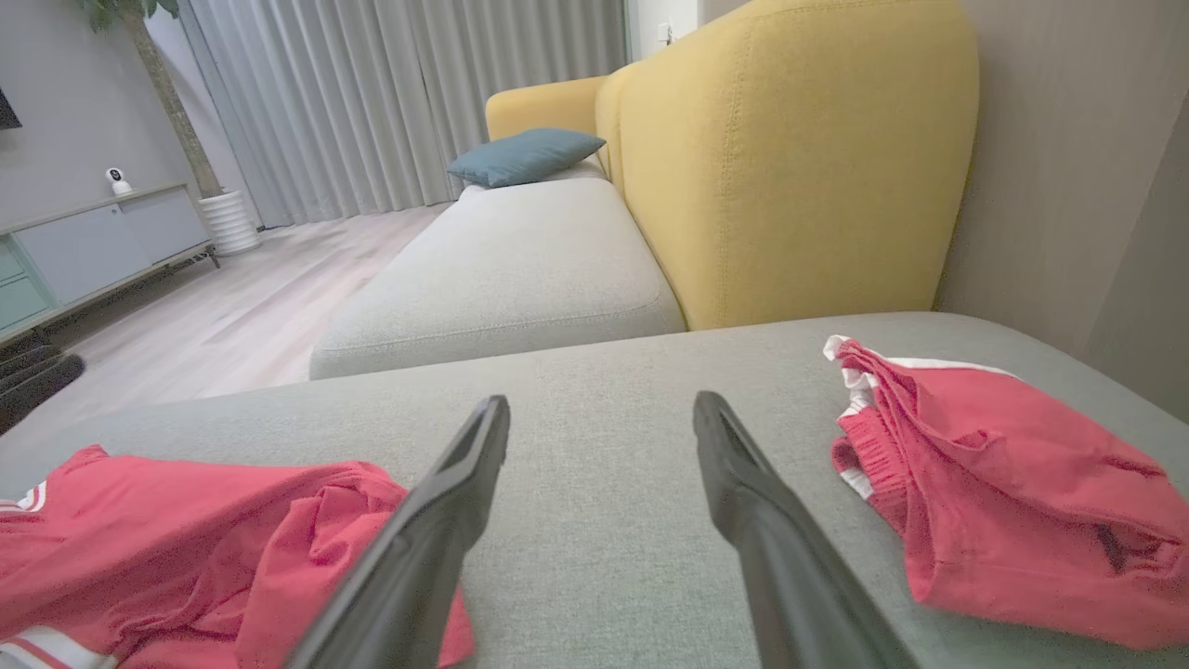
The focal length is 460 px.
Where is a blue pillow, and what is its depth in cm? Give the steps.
Location: (517, 159)
Endpoints: (461, 177), (593, 136)
Size in pixels = √((593 - 461)² + (177 - 136)²) = 138 px
Real size ≈ 51.8 cm
Distance = focal length · real size / size in pixels = 460 · 51.8 / 138 = 172.7 cm
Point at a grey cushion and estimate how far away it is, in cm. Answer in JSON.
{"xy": [600, 572], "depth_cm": 23.6}
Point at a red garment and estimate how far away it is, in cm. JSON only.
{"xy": [1038, 514], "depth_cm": 18.8}
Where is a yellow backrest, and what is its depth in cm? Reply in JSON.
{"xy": [790, 128], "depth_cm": 47.2}
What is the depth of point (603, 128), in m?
1.874
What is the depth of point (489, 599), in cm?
23.0
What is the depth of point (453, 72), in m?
3.187
